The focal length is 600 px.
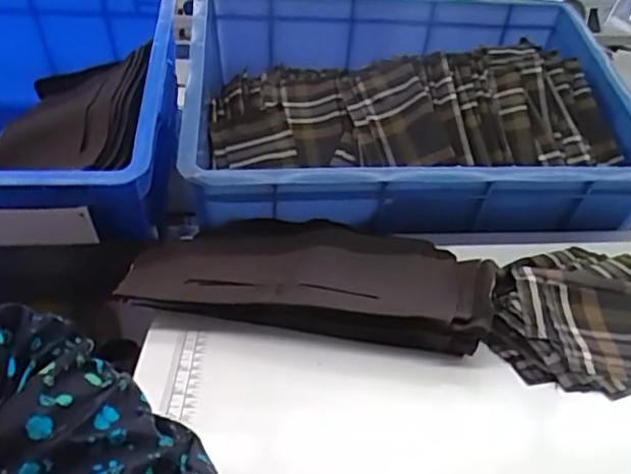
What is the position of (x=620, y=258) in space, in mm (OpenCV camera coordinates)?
(289, 21, 555)

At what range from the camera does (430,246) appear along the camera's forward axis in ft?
1.921

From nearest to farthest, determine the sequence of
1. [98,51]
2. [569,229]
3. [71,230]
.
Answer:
[71,230]
[569,229]
[98,51]

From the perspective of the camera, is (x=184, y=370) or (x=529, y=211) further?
(x=529, y=211)

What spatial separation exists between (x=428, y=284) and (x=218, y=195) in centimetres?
22.1

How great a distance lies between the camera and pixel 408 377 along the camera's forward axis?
0.432 metres

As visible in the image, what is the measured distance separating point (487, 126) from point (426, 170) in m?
0.130

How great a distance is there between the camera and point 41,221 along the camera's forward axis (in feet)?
1.914

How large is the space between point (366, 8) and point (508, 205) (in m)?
0.308

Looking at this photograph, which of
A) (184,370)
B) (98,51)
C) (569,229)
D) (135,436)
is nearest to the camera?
(135,436)

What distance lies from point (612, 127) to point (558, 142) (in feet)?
0.269

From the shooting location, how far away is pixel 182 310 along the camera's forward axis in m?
0.482

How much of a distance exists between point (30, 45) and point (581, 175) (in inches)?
27.05

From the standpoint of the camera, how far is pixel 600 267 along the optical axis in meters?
0.527

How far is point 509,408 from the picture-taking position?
0.421 metres

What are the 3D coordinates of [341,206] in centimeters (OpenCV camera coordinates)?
(2.8, -3.1, 62.4)

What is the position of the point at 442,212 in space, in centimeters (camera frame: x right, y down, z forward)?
(13.5, -2.6, 63.3)

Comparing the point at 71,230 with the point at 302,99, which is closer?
the point at 71,230

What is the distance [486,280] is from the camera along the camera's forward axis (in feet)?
1.620

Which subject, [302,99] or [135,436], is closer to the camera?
[135,436]

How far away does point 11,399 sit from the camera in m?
0.289

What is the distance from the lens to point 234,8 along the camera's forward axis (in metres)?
0.796
